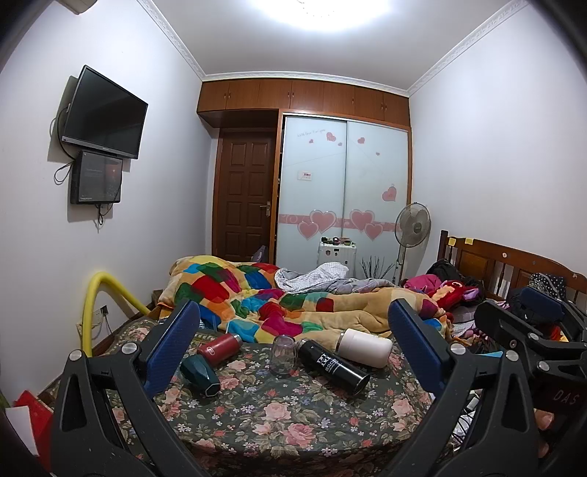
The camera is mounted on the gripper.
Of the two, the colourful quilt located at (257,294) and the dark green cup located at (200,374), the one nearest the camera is the dark green cup.
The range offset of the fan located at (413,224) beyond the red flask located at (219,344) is 135.3 cm.
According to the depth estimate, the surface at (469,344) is 75.2 cm from the camera.
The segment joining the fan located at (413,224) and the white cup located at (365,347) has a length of 168.2 cm.
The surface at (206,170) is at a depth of 281.8 cm.
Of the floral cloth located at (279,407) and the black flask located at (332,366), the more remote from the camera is the black flask.
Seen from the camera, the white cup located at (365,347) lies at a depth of 49.6 cm.
